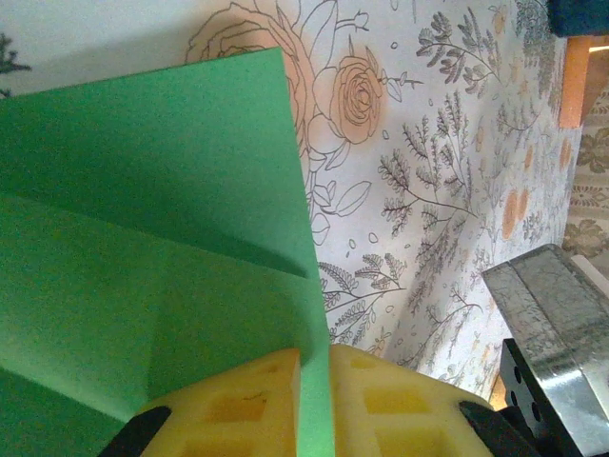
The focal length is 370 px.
- measured distance the point at (x=118, y=202) to the green paper at (x=143, y=248): 0.9 centimetres
- measured distance the point at (x=94, y=331) to the point at (x=477, y=163): 20.5 centimetres
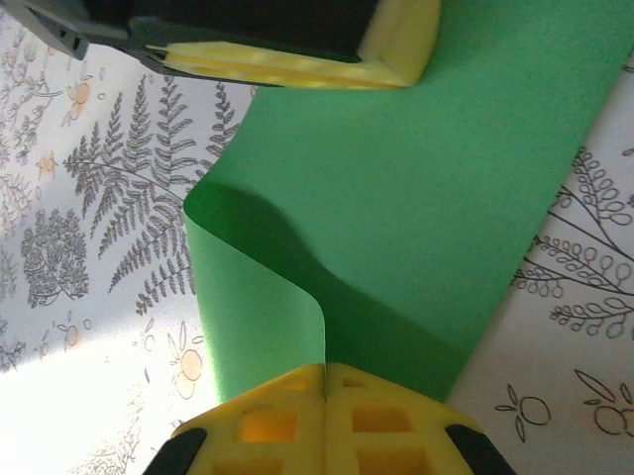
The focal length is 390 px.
- measured distance the green paper at (x=446, y=198) to the tablecloth at (x=69, y=396): 18.4 centimetres
- measured distance the point at (x=54, y=34) to the point at (x=427, y=168): 8.3 centimetres
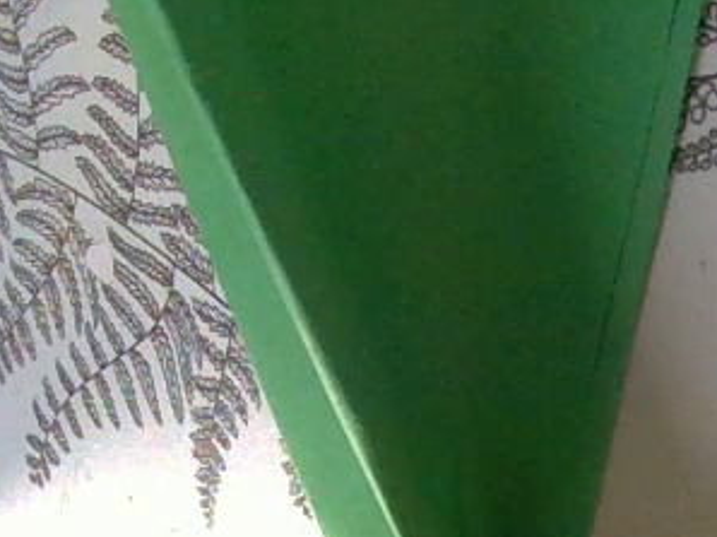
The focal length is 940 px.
- measured distance the point at (x=99, y=99) to the paper at (x=460, y=189): 7.0 centimetres
- measured distance the point at (x=249, y=150) to the point at (x=198, y=502): 5.8 centimetres
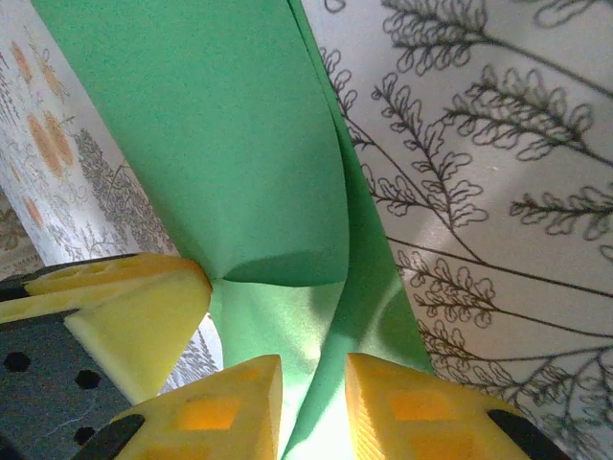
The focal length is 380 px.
- measured distance the sheet at (x=239, y=153) to the point at (x=347, y=390): 6.3 centimetres
- measured distance the point at (x=401, y=393) to the point at (x=442, y=438): 1.3 centimetres
